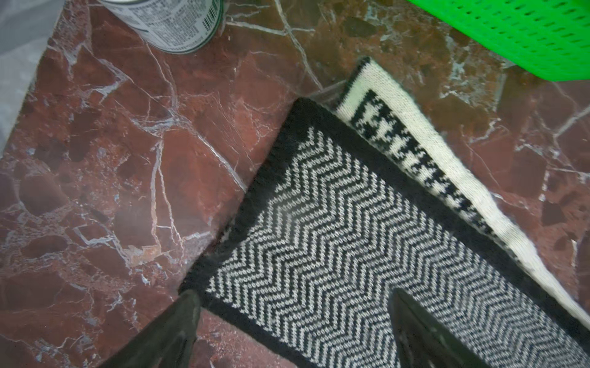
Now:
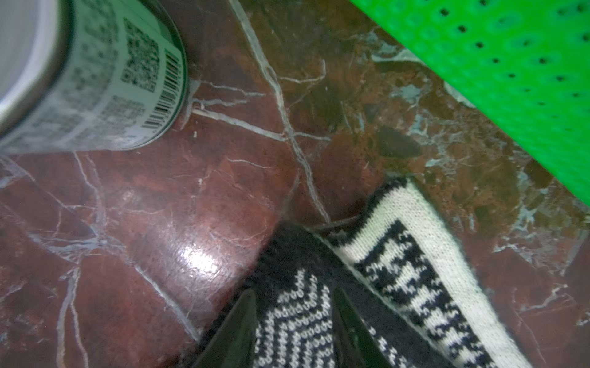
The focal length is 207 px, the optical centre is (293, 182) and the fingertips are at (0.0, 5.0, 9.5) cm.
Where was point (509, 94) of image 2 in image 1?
out of view
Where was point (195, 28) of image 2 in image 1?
out of view
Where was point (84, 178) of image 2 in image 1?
[163, 76]
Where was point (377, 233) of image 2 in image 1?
[358, 98]
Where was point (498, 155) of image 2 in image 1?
[429, 26]
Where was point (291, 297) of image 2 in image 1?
[306, 145]
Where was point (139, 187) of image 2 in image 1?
[197, 78]
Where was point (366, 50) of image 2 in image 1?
out of view
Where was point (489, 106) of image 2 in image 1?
out of view
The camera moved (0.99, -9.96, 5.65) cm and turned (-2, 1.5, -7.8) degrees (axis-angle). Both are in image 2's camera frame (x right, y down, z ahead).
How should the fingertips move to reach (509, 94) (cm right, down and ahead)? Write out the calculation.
Match in image 1: out of view, so can't triangulate
Depth by eye ≈ 8.3 cm
Right of the camera ≈ 8.7 cm
Down from the camera ≈ -3.3 cm
Offset = (right, down, depth) − fingertips = (8.7, -3.3, 8.3) − (0.0, 5.0, 9.5) = (8.7, -8.3, -1.2) cm
If I closed now, would that point be between the fingertips? no
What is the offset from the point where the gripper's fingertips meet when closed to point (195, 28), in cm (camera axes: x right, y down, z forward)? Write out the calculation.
Match in image 1: out of view, so can't triangulate
Depth by eye ≈ 9.8 cm
Right of the camera ≈ -4.7 cm
Down from the camera ≈ -6.9 cm
Offset = (right, down, depth) − fingertips = (-4.7, -6.9, 9.8) − (0.0, 5.0, 9.5) = (-4.7, -11.9, 0.3) cm
If I closed now, would that point be between the fingertips? no
